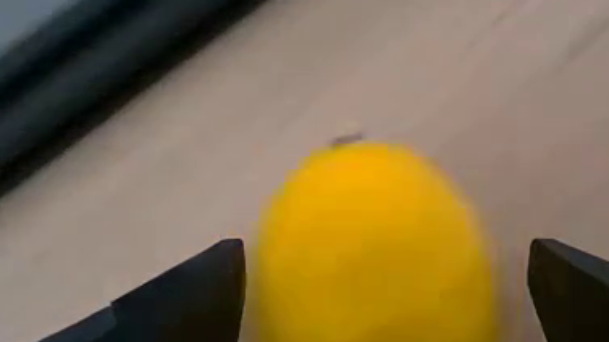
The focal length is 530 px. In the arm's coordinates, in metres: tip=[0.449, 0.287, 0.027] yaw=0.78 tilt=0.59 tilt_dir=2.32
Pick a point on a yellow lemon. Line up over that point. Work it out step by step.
Yellow lemon: at (375, 296)
Where the gripper would land: (387, 273)
Gap right in the picture ≈ -0.003 m
Gap up in the picture ≈ -0.004 m
Picture right, in the arm's axes = (cos(yaw), sin(yaw)) = (cos(0.78), sin(0.78)) = (0.711, 0.703)
Picture up, in the arm's axes = (-sin(yaw), cos(yaw)) = (-0.703, 0.711)
Move = gap right · picture right + gap up · picture up = -0.003 · (0.711, 0.703) + (-0.004) · (-0.703, 0.711) = (0.001, -0.005) m
Goal = tip + move = (0.449, 0.287) + (0.001, -0.005) = (0.450, 0.282) m
Length of the move = √(0.001² + (-0.005)²) = 0.005 m
Already lined up (within 0.02 m)? 0.005 < 0.02, so yes
